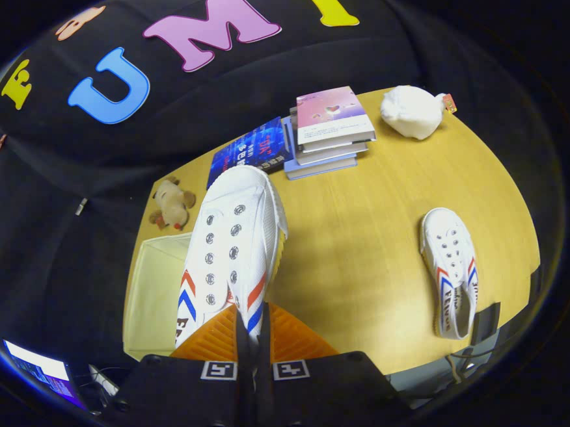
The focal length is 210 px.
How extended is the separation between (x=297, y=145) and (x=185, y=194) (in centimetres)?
38.2

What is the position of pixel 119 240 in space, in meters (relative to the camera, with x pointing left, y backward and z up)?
(0.892, -0.899, -0.162)

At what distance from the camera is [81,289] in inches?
23.61

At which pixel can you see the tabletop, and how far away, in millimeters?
(354, 238), 371 millimeters

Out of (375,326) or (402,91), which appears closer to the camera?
(375,326)

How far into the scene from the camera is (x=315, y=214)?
436mm

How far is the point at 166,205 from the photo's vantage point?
1.876 ft

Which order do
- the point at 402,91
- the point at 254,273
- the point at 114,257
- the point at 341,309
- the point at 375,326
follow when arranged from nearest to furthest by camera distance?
the point at 254,273 → the point at 375,326 → the point at 341,309 → the point at 402,91 → the point at 114,257

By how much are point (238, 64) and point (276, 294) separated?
0.757 m

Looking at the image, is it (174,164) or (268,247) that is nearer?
(268,247)

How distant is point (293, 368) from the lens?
2.43 inches

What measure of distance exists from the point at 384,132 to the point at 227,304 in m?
0.561

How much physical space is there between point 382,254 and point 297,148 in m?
0.309

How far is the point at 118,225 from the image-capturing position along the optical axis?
0.922 m

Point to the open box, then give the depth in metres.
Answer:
[155, 296], 0.324 metres

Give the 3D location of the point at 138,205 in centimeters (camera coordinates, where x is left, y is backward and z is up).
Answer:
(78.1, -95.9, 6.0)

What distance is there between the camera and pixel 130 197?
925mm

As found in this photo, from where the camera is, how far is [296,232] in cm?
42.8

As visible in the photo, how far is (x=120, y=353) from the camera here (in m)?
0.593

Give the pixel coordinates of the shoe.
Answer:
(230, 244)
